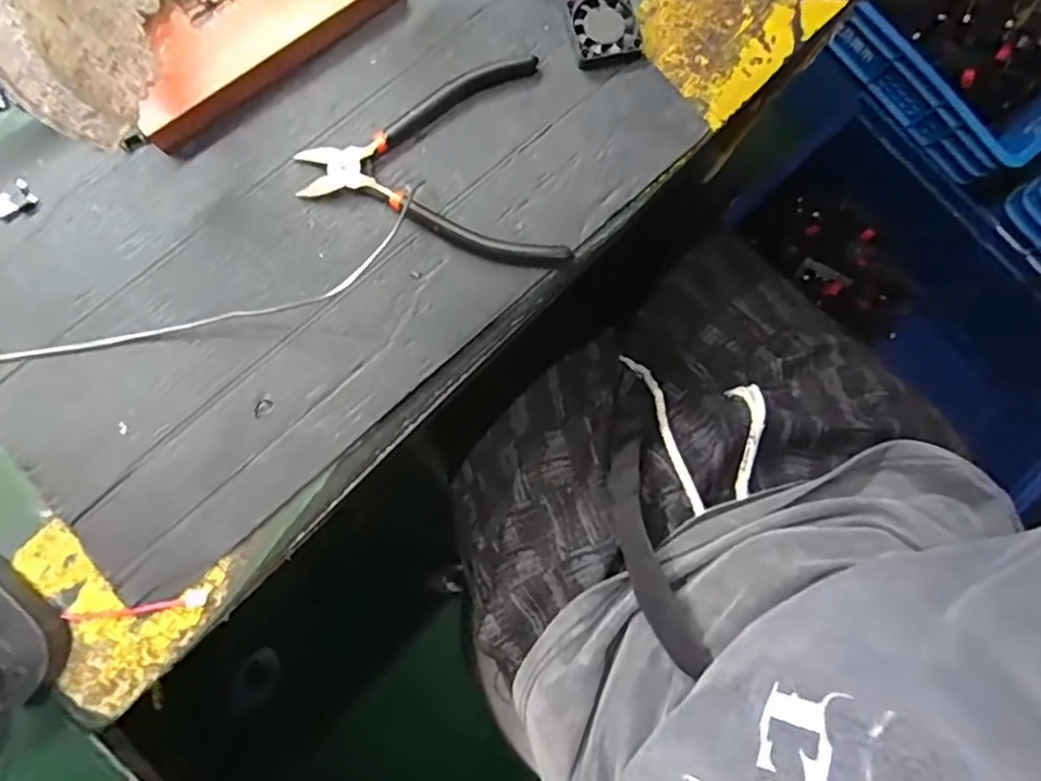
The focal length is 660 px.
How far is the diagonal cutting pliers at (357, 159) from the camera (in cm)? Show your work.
Opposite edges: (293, 159), (572, 257)
Physical size across the line of sight ≈ 16.8 cm
Size in pixels = √((572 - 293)² + (257 - 159)²) = 296 px
Distance = focal length · physical size / size in pixels = 660 · 16.8 / 296 = 37.5 cm
